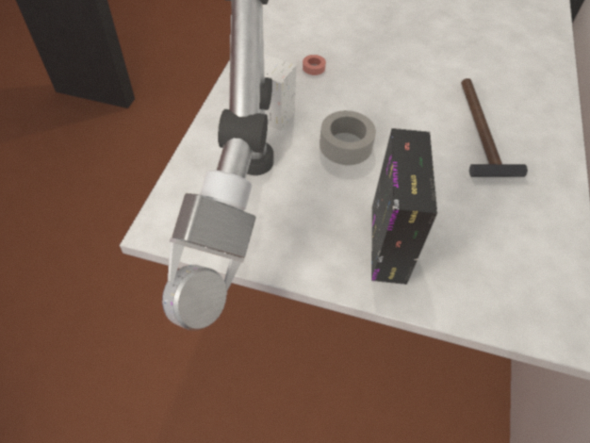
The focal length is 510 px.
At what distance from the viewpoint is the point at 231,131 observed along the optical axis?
696mm

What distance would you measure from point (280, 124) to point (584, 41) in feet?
3.535

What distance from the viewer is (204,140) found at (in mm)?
1071

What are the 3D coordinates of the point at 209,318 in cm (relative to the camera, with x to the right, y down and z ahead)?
(-11.6, 13.0, 69.2)

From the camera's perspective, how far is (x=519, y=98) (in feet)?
3.883

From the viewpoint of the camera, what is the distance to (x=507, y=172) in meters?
1.019

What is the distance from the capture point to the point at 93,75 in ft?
6.591

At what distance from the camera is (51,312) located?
5.176ft

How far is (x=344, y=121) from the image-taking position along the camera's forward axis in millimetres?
1069

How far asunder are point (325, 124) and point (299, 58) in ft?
0.960

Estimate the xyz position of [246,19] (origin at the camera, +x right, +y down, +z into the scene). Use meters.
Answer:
(-0.068, -0.282, 0.695)

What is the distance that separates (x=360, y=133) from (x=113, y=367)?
3.252 feet

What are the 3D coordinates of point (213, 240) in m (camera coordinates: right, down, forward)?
(-0.109, 0.026, 0.680)

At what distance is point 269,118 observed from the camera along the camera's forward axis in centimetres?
108.2

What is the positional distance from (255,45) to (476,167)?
542 mm

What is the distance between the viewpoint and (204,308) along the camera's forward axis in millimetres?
684

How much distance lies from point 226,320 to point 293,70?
0.858 meters
